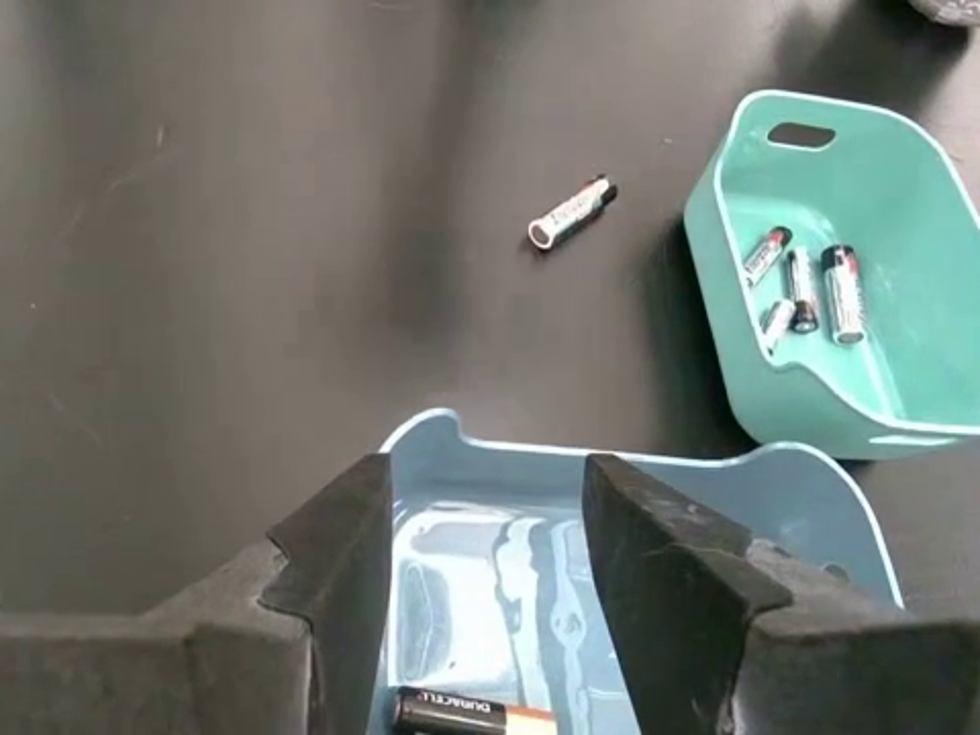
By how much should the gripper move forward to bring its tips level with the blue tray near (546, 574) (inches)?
About 3.5 inches, forward only.

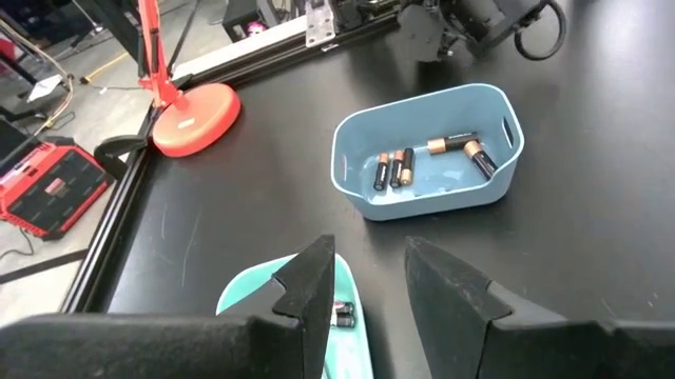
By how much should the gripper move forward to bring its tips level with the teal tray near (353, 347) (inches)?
About 4.2 inches, forward only.

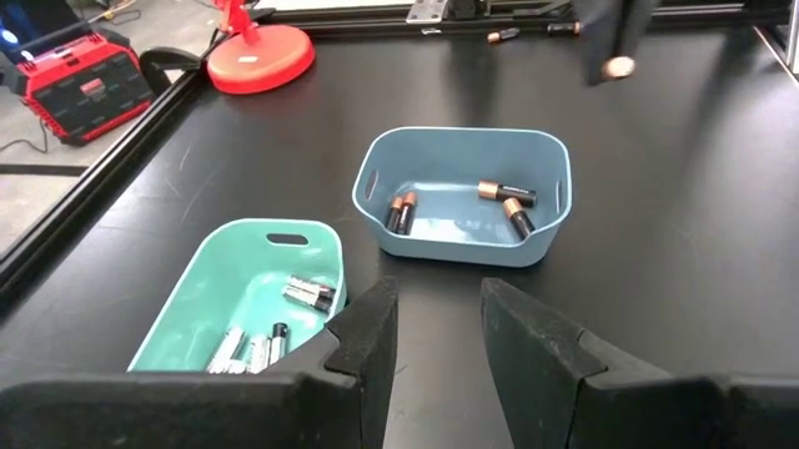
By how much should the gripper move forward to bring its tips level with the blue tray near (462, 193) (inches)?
About 10.1 inches, forward only.

